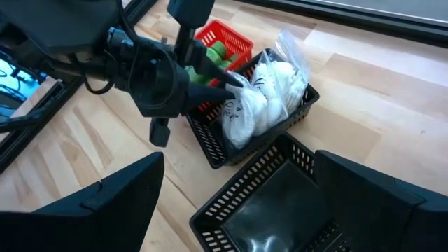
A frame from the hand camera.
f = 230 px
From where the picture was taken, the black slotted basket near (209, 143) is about 0.320 meters away.
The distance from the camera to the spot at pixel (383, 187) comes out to 0.069 meters.
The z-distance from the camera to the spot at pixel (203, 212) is 0.263 meters.
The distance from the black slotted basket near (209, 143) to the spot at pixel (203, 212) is 0.095 meters.
